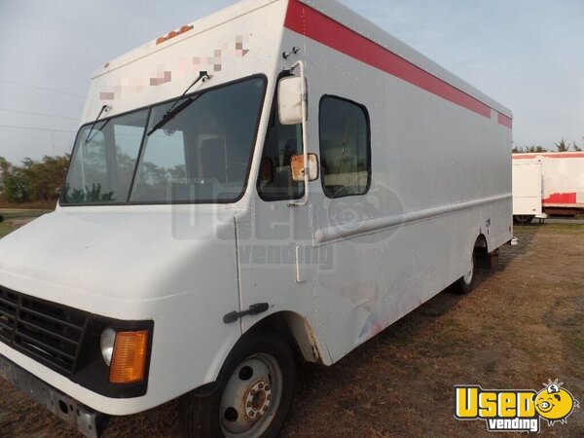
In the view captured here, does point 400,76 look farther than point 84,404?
Yes

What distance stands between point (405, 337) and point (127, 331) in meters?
3.66

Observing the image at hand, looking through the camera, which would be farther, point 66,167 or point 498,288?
point 498,288

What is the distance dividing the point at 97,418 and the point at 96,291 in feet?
2.03

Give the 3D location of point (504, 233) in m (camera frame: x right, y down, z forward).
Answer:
(4.19, 0.28, 7.75)

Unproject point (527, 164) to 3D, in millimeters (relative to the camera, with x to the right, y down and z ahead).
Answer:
(9574, -2240, 16016)

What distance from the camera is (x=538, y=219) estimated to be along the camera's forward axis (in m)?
18.2

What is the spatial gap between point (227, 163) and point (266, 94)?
490mm

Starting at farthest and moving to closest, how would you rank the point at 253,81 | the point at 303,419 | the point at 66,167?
1. the point at 66,167
2. the point at 303,419
3. the point at 253,81

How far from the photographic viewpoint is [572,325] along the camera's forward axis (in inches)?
196

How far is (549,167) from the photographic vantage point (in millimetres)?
19328

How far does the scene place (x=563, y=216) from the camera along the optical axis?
20.8 m

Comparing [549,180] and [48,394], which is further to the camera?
[549,180]

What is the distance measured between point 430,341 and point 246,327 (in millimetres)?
3032

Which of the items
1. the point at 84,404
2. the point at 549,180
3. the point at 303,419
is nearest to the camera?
the point at 84,404

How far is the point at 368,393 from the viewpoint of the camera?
11.3 ft

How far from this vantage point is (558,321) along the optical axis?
512cm

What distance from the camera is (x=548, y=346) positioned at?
435 centimetres

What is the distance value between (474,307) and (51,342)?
5462 mm

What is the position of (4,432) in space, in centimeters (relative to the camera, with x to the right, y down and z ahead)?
(-220, 163, 301)

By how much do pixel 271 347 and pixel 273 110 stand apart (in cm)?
154

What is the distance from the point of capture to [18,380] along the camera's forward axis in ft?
7.91

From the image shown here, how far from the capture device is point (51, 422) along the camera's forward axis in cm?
310
